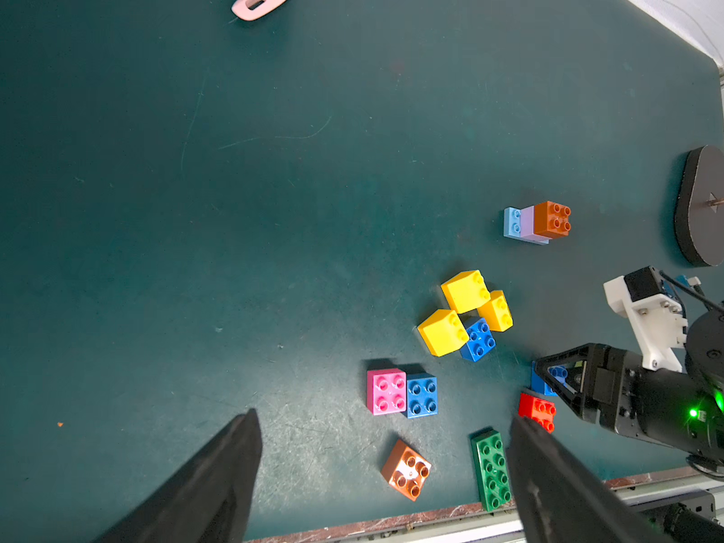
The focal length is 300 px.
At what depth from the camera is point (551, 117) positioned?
0.38m

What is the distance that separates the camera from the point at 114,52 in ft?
0.80

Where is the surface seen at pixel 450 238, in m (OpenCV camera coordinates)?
(0.096, -0.033, 0.318)

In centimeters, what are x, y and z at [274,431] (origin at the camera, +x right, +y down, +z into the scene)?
(-6.9, 12.0, 25.4)

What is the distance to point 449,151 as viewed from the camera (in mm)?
327

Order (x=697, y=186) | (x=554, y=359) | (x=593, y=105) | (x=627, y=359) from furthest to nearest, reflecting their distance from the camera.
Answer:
(x=697, y=186), (x=593, y=105), (x=554, y=359), (x=627, y=359)

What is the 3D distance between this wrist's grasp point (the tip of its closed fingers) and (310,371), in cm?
18.0

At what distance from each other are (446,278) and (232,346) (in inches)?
8.12

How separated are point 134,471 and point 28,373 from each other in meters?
0.09

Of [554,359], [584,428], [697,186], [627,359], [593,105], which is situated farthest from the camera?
[697,186]

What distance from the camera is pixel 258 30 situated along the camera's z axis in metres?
0.28

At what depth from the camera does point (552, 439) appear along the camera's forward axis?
7.7 centimetres

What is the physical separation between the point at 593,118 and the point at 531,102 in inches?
4.79

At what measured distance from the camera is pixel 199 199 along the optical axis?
251 mm

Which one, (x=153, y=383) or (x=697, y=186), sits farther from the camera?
(x=697, y=186)

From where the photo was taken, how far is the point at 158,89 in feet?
0.82

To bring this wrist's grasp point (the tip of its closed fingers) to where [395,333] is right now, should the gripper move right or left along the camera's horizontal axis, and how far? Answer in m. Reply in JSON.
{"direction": "right", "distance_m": 0.026}

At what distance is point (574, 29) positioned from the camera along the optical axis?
41.2 cm

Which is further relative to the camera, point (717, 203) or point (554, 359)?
point (717, 203)

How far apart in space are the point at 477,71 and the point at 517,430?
38.4cm

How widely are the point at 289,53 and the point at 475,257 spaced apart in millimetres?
262

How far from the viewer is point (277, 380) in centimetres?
25.7

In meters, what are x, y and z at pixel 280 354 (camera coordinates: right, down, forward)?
(-0.066, 0.064, 0.260)

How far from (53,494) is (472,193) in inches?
15.93

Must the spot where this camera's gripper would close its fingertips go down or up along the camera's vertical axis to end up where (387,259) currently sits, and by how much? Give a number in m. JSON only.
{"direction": "up", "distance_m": 0.060}

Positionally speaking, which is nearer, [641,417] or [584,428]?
[641,417]

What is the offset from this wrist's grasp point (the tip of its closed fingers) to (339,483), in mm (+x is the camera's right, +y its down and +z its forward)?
(-26, 121, 170)
